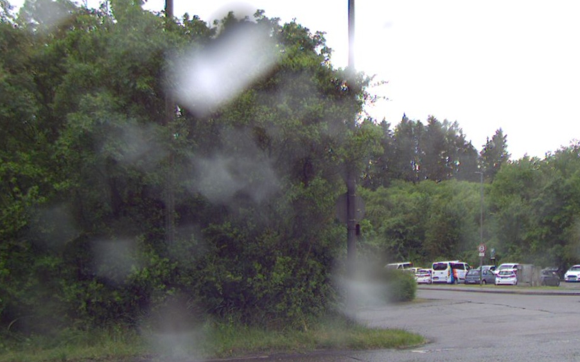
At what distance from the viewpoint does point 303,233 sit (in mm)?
11731

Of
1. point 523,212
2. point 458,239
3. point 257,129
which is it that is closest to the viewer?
point 257,129

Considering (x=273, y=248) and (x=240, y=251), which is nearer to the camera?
(x=240, y=251)

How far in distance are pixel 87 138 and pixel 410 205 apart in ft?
229

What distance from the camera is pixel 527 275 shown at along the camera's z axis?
44.5 meters

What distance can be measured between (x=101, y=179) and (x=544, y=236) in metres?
60.4

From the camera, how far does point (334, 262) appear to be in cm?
1320

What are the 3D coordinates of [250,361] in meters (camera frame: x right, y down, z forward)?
(-0.68, 2.96, 10.57)

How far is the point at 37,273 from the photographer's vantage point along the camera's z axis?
435 inches

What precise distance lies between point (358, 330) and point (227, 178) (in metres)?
3.59

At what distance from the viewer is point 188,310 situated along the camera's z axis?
1069 centimetres

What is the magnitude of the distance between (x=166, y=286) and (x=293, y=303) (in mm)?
2405

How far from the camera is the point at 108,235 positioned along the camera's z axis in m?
10.3

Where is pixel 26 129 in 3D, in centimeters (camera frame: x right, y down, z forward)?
(-480, -88, 1178)

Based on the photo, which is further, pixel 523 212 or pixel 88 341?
pixel 523 212

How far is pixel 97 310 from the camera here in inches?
404

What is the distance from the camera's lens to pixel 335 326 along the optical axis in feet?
36.2

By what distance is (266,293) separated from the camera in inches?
454

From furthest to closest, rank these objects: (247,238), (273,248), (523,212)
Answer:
(523,212), (273,248), (247,238)

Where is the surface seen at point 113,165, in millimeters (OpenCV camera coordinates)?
(-2597, -205, 9436)

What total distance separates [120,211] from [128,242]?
0.66 m

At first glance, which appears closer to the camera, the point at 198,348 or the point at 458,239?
the point at 198,348

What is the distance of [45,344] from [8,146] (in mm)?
3731
